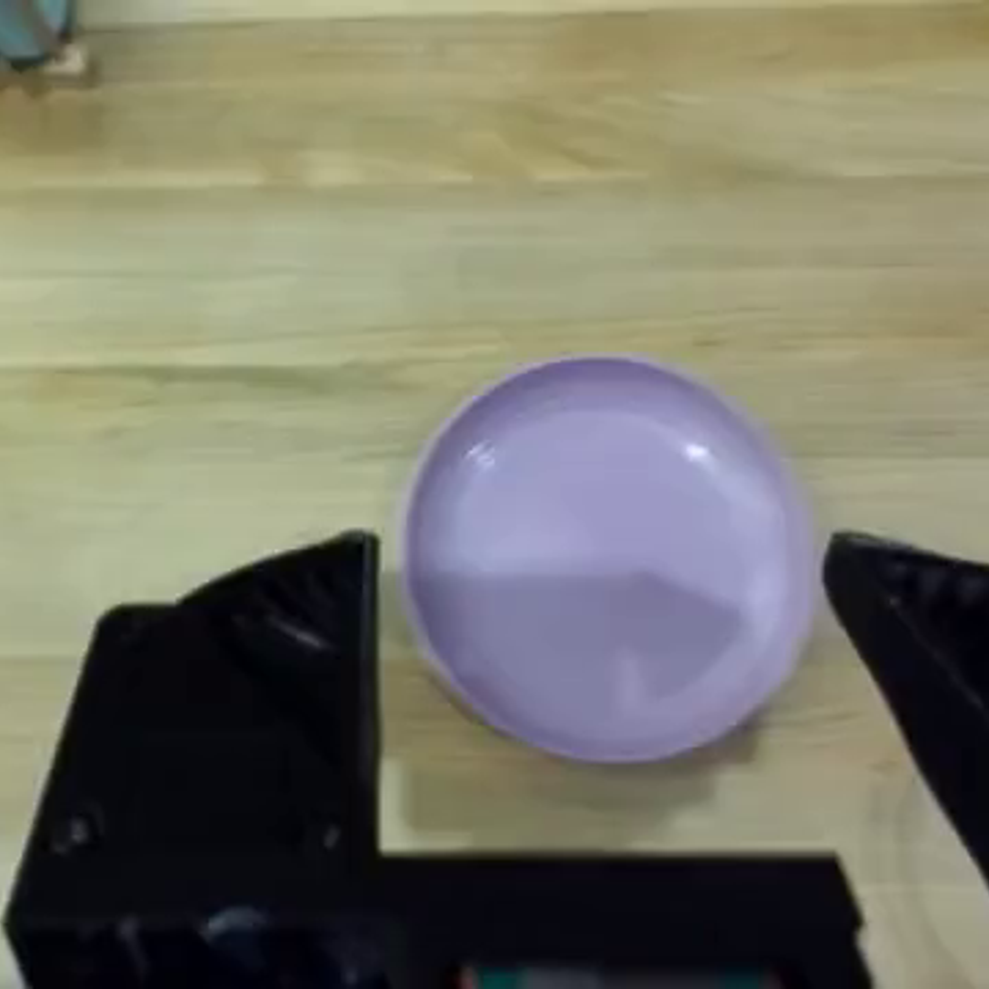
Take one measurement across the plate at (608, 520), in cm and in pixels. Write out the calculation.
Actual size ≈ 17.4 cm
Edge pixels: (609, 358), (609, 759)
Size in pixels = 759 - 358 = 401 px
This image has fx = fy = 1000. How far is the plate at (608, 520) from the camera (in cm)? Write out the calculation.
Depth = focal length · actual size / size in pixels = 1000 · 17.4 / 401 = 43.4 cm
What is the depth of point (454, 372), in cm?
47.0
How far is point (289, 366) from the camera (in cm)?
47.6
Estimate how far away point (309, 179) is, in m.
0.495
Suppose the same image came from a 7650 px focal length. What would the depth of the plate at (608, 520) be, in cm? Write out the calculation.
Depth = focal length · actual size / size in pixels = 7650 · 17.4 / 401 = 331.9 cm
